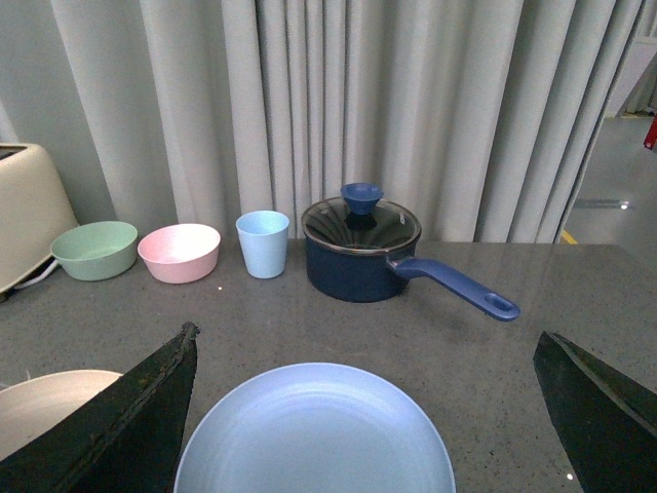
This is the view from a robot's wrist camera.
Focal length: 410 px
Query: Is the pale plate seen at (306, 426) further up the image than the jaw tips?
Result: no
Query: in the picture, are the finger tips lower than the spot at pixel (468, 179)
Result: yes
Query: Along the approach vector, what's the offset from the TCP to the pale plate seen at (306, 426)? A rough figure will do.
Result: approx. 18 cm
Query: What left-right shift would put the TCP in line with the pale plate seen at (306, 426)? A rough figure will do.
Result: 3 cm to the left
